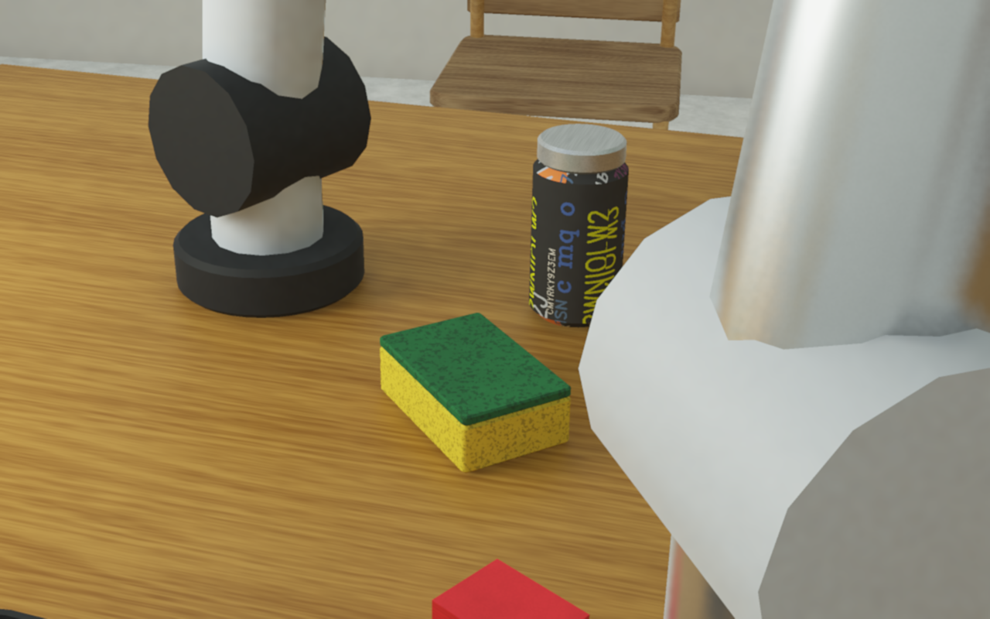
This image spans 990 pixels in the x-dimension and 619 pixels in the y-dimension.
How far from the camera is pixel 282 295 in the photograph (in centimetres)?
85.4

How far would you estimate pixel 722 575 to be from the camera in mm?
339

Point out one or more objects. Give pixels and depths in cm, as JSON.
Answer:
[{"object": "sponge", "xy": [475, 391], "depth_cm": 71.0}]

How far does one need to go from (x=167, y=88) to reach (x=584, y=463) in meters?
0.359

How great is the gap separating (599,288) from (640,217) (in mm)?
200

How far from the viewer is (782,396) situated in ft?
1.065

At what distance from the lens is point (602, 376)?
1.304 feet

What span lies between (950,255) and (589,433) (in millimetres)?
440

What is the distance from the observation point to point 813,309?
0.327 metres

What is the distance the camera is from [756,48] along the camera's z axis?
12.277ft

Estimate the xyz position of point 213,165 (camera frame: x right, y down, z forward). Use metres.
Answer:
(-0.178, -0.091, 0.828)

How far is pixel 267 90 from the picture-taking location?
81.5cm

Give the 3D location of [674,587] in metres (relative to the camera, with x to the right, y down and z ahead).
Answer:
(0.055, 0.085, 0.401)

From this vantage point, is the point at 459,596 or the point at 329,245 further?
the point at 329,245

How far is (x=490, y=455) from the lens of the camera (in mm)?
705

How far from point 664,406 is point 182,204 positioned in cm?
74.5

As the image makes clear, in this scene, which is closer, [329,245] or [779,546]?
[779,546]
